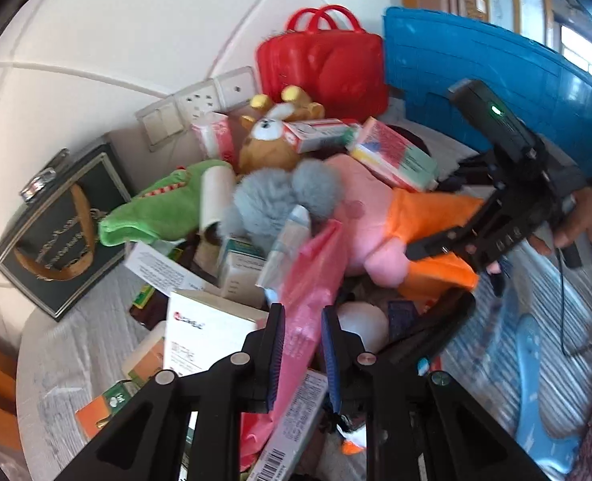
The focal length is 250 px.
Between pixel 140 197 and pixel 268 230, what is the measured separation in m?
0.19

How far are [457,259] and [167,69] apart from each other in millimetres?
509

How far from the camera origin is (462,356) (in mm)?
184

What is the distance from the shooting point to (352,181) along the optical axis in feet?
0.72

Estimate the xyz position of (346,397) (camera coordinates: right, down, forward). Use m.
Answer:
(0.015, 0.048, 0.064)

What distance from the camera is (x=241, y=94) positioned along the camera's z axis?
437mm

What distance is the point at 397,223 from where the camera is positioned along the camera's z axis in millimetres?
199

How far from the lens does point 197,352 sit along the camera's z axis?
0.486 ft

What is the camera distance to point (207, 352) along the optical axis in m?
0.15

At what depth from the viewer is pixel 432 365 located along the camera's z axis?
0.16 meters

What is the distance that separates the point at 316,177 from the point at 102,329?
34.6 centimetres

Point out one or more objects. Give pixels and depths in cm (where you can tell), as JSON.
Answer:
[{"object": "dark gift box", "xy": [57, 234]}, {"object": "white box", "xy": [205, 339], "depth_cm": 14.8}, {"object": "green crocodile plush", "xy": [161, 214], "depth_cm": 24.9}, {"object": "blue crate", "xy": [502, 94]}, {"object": "pink plastic pouch", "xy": [314, 283], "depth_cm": 14.5}]

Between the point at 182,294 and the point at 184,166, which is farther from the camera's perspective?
the point at 184,166

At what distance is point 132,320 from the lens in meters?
0.26

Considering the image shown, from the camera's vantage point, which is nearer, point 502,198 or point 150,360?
point 502,198

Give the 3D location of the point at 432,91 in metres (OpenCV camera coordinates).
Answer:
(0.279, -0.312, 0.382)

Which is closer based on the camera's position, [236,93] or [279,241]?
[279,241]

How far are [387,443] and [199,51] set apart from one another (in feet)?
1.77
